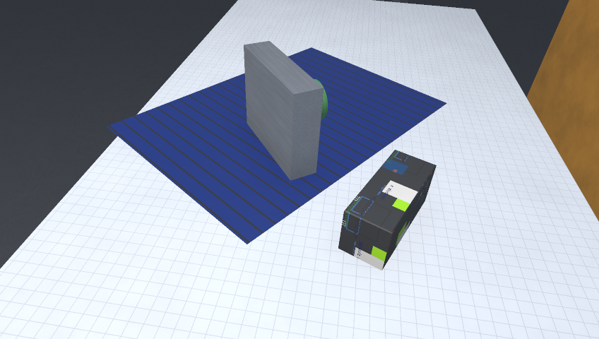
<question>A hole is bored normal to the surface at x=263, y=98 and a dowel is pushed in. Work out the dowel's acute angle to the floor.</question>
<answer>0 deg</answer>
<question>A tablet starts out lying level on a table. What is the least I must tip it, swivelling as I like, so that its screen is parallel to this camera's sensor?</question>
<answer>51 deg</answer>
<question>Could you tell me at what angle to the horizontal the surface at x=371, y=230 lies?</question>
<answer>90 deg</answer>
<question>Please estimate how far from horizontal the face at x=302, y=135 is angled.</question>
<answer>90 deg</answer>
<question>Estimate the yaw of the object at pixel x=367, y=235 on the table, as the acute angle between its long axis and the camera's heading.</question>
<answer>31 deg</answer>
